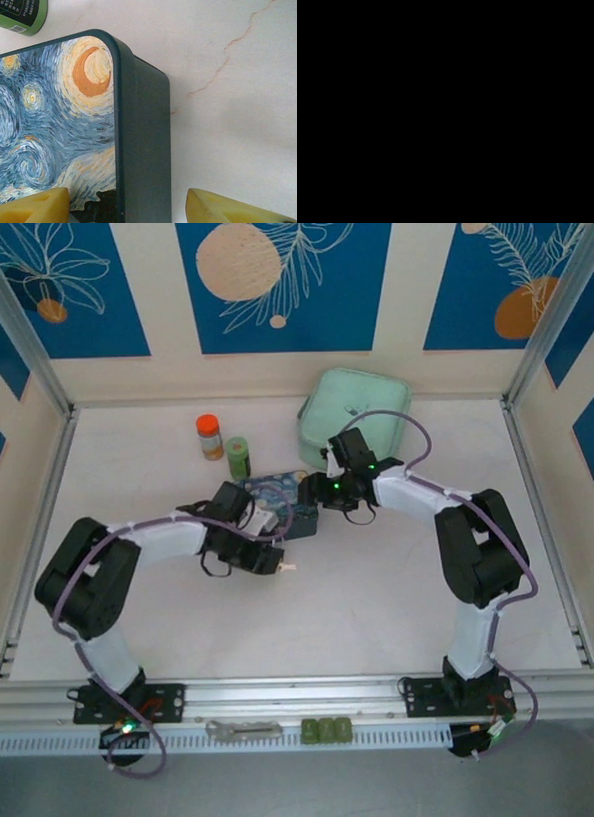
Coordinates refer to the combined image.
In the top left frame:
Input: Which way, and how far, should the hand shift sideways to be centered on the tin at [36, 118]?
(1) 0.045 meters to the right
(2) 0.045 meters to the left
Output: (2) 0.045 meters to the left
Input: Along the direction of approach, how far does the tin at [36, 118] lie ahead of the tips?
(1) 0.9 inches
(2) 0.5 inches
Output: (1) 0.9 inches
